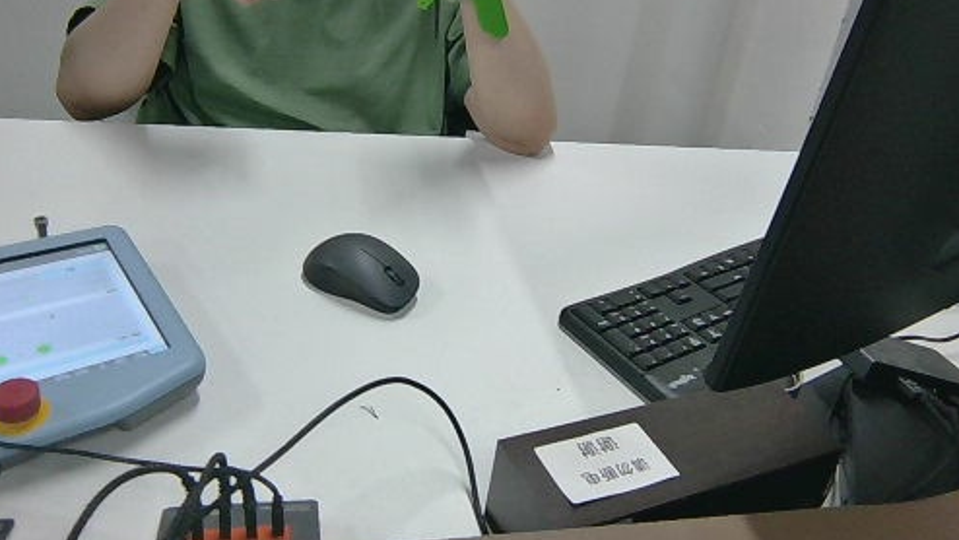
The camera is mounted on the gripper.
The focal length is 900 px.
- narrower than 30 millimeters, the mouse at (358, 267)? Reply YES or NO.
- NO
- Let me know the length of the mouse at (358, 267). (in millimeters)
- Maybe 98 millimeters.
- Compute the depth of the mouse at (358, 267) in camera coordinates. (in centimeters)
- Looks like 77.8 centimeters.
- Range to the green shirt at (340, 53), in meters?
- Around 1.096 meters.
